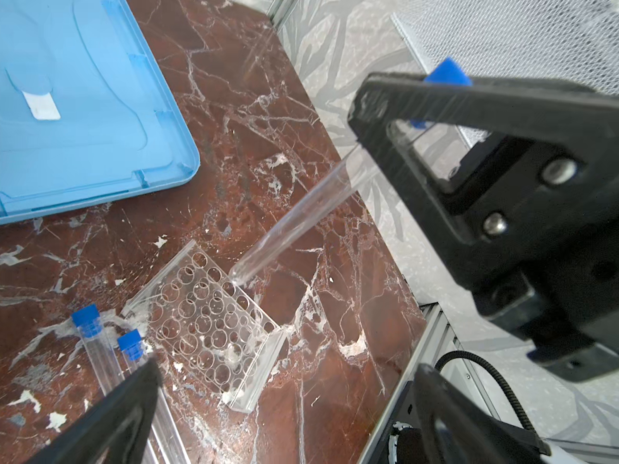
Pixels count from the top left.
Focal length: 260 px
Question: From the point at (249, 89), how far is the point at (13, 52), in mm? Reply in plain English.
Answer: The real-world distance between the point at (249, 89) and the point at (13, 52) is approximately 287 millimetres.

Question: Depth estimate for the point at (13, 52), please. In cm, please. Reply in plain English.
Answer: Looking through the camera, the point at (13, 52) is about 21.0 centimetres away.

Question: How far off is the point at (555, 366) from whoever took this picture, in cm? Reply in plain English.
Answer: The range from the camera to the point at (555, 366) is 9.0 centimetres.

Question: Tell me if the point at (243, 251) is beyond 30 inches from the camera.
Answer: No

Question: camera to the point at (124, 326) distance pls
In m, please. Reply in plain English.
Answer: In this image, the depth of the point at (124, 326) is roughly 0.205 metres.

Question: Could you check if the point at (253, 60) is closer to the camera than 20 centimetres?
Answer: No

